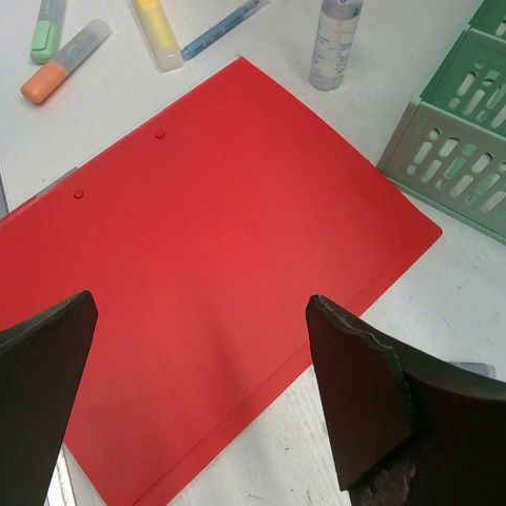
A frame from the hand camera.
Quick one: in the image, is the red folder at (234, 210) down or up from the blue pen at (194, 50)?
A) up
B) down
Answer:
B
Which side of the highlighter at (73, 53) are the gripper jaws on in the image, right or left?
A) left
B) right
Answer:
B
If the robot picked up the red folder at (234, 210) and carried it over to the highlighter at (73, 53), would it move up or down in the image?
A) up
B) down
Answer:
A
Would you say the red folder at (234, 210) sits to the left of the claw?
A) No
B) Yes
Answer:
A
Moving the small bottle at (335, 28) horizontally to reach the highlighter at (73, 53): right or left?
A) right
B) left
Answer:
B
